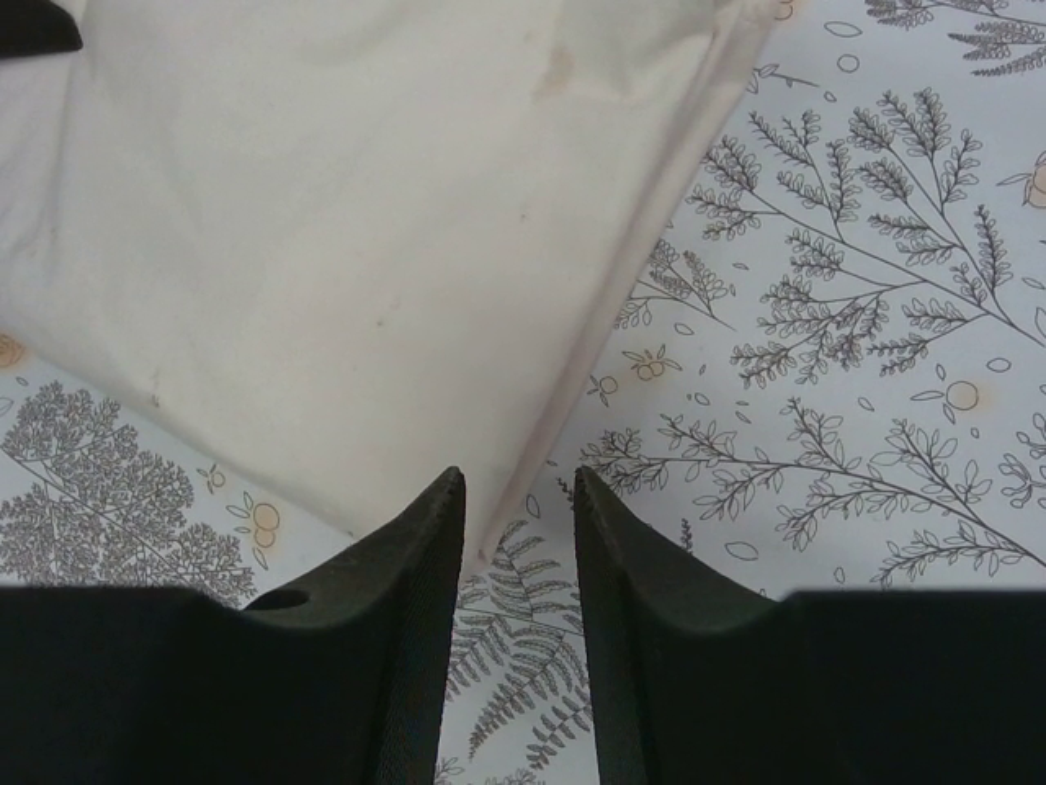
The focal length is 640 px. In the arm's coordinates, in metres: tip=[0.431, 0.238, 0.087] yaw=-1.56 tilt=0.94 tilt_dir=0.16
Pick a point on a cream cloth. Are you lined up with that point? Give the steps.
Cream cloth: pixel (339, 236)
Going straight down, the gripper lands at: (561, 467)
Error right in the picture: about -0.069 m
Error up in the picture: about 0.076 m
Picture right, in the arm's axes = (cos(yaw), sin(yaw)) = (cos(-1.56), sin(-1.56)) = (0.011, -1.000)
Picture up, in the arm's axes = (-sin(yaw), cos(yaw)) = (1.000, 0.011)
Move = error right * picture right + error up * picture up = -0.069 * (0.011, -1.000) + 0.076 * (1.000, 0.011) = (0.075, 0.070) m
Goal = tip + move = (0.431, 0.238) + (0.075, 0.070) = (0.506, 0.308) m
Length of the move = sqrt(0.075^2 + 0.070^2) = 0.103 m
Lined up (within 0.02 m)? 0.103 >= 0.02, so no
